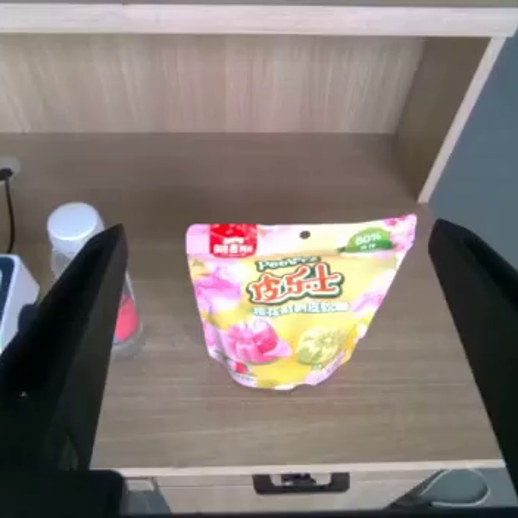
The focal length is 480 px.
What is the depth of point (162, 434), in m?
0.463
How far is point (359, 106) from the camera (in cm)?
68.2
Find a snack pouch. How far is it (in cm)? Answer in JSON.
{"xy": [300, 300], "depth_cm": 38.6}
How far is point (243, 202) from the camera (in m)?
0.640
